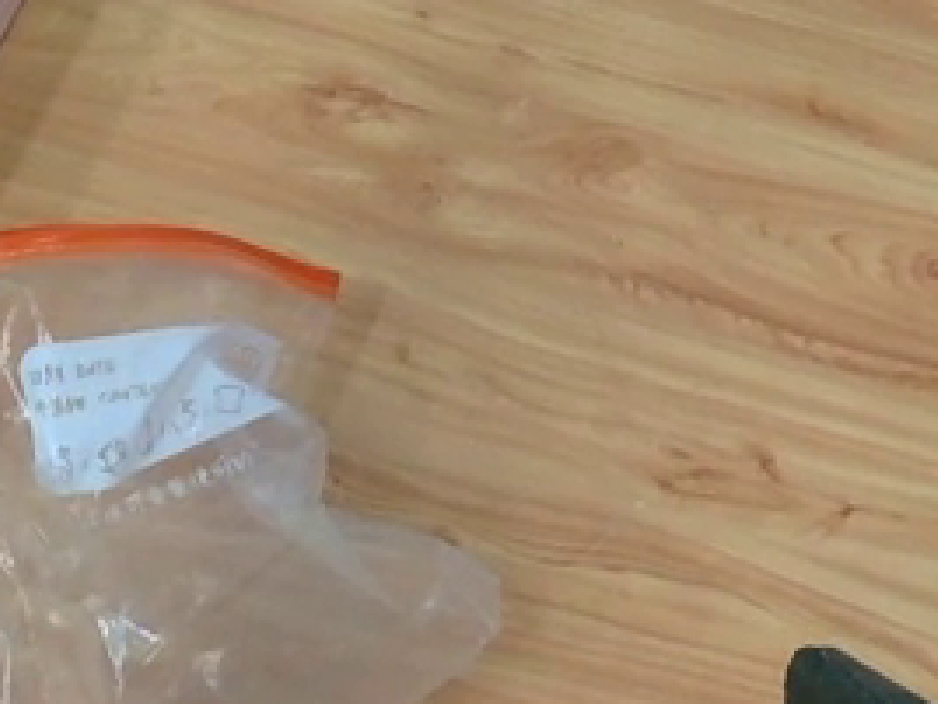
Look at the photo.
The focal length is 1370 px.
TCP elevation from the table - 40 cm.
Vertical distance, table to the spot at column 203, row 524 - 8 cm.
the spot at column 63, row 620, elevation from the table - 9 cm.
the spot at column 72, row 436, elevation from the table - 10 cm.
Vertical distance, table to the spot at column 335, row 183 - 0 cm.
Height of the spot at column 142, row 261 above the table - 11 cm.
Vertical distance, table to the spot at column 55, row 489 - 10 cm.
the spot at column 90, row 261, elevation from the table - 12 cm.
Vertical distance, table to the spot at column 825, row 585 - 0 cm.
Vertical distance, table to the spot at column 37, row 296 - 12 cm.
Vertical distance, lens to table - 55 cm.
